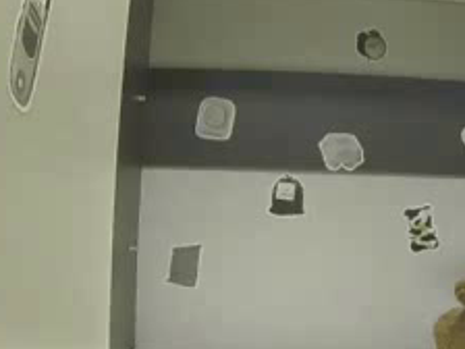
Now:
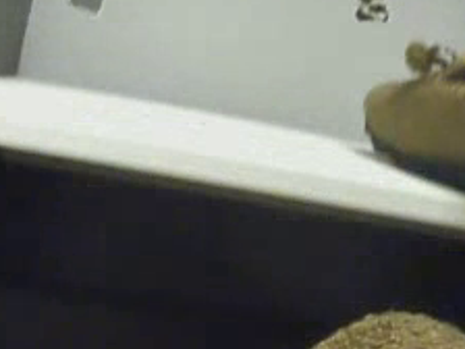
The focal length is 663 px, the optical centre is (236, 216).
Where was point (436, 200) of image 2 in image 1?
out of view
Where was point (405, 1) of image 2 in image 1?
[449, 224]
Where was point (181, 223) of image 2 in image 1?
out of view
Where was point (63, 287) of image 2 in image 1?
out of view
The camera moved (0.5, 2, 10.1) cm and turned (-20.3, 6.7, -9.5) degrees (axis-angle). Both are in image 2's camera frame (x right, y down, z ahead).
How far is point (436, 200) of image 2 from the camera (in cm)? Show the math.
Same point in image 1: out of view, so can't triangulate
Depth ≈ 32.0 cm
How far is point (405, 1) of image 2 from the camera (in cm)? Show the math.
Same point in image 1: (449, 224)
Lens distortion: too large to triangulate
Depth ≈ 59.0 cm
